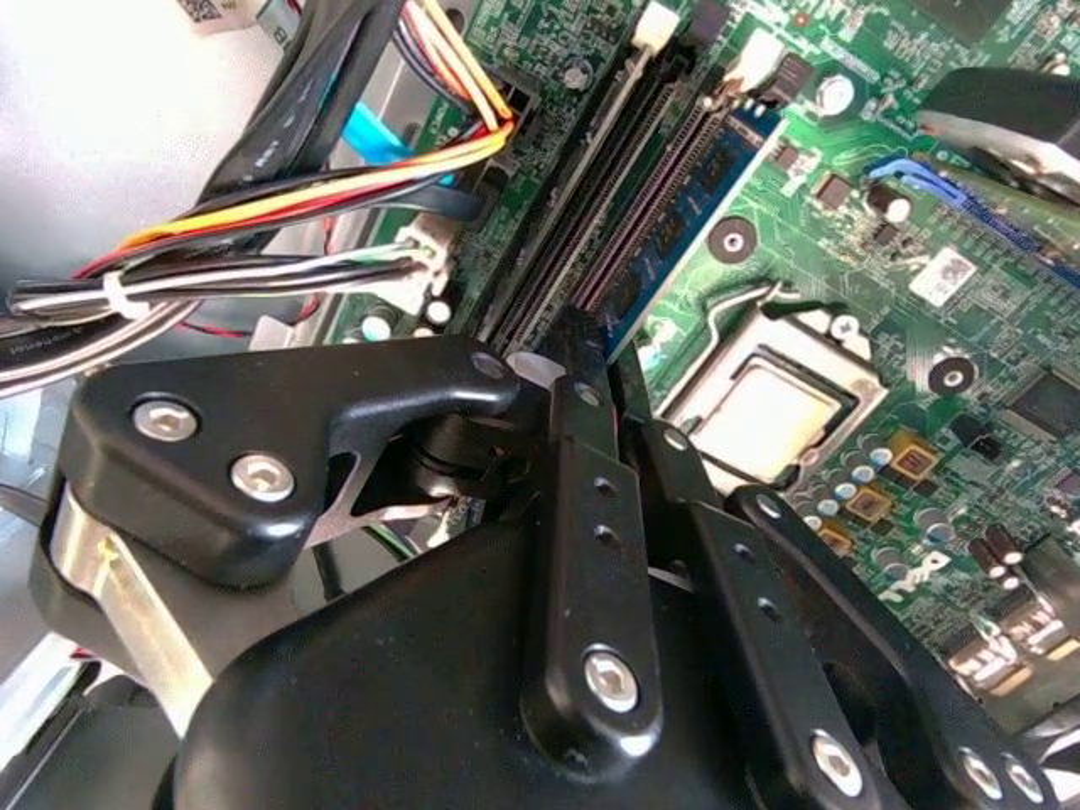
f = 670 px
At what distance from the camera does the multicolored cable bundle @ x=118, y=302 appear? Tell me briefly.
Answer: I'd say 12.5 centimeters.
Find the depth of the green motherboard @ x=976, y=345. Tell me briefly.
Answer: Looks like 17.9 centimeters.
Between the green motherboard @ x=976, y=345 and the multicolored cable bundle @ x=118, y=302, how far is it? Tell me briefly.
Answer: 20.5 centimeters or so.
